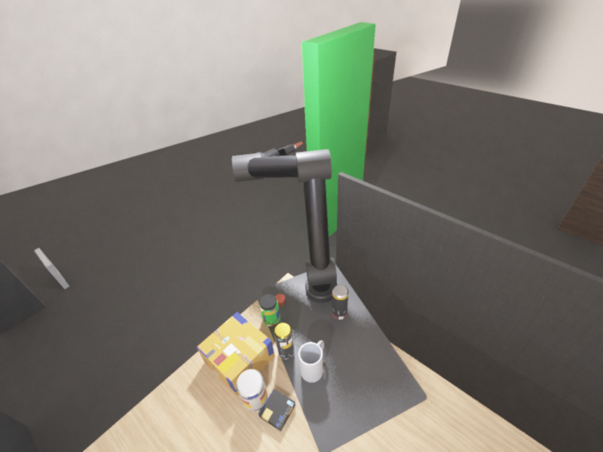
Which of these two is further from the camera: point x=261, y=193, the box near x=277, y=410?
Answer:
point x=261, y=193
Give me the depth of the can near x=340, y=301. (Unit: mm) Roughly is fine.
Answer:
1079
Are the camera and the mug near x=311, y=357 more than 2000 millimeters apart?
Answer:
No
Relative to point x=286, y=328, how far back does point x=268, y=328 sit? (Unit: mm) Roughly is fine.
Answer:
156
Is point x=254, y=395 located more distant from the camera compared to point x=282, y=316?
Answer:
No
